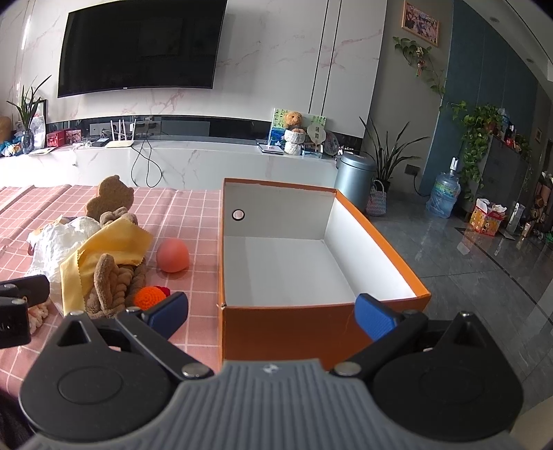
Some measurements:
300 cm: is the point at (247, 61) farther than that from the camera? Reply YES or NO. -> NO
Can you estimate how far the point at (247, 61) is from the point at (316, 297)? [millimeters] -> 1690
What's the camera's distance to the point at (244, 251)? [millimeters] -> 455
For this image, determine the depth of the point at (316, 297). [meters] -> 0.379
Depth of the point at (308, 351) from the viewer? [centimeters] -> 23.2
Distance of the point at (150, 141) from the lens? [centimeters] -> 153.7
